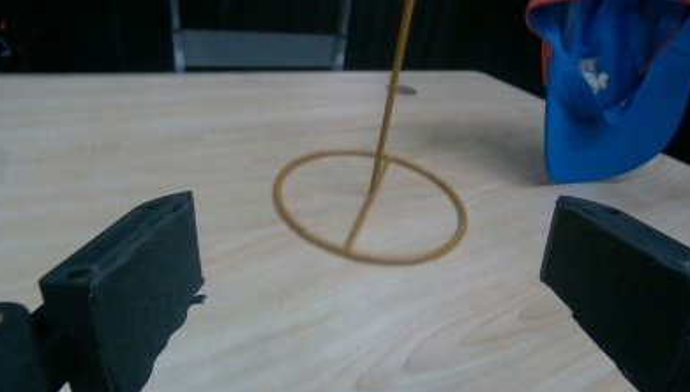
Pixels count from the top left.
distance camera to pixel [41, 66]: 165.2 cm
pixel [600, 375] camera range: 21.2 cm
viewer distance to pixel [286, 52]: 181.5 cm
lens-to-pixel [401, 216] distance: 31.0 cm
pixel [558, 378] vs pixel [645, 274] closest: pixel [645, 274]
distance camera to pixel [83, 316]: 5.7 cm
